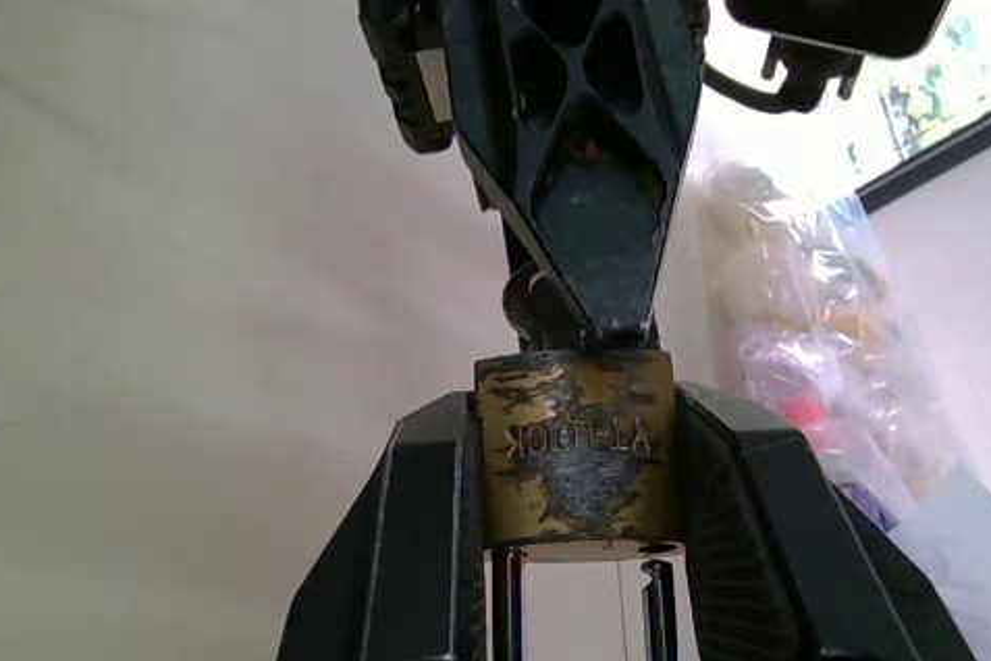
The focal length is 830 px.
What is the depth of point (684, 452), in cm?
9.2
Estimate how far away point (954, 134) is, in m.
0.91
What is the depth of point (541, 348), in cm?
10.3
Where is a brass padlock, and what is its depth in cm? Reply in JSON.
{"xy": [578, 447], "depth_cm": 9.3}
